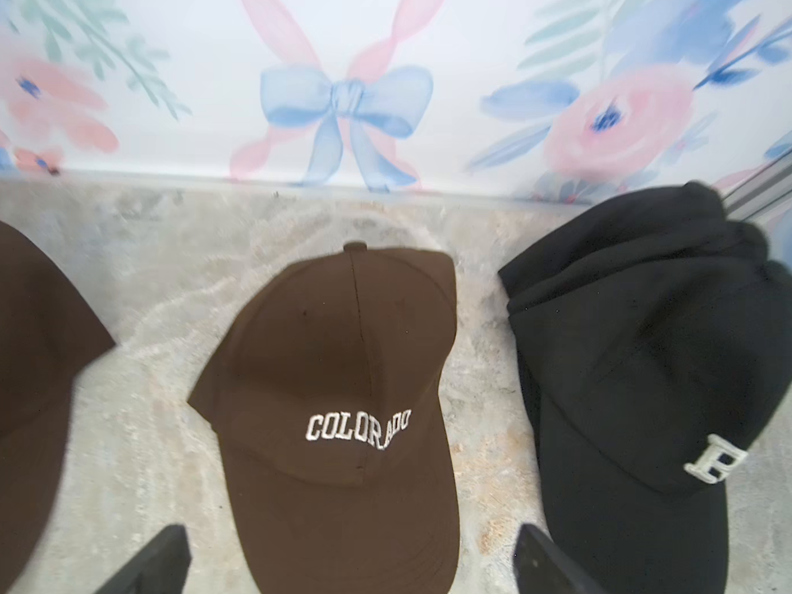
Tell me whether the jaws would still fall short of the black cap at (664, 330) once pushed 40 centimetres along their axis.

No

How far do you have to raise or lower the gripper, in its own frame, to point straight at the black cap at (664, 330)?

Down 4.1 centimetres

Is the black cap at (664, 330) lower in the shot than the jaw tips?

No

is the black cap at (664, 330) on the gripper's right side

Yes

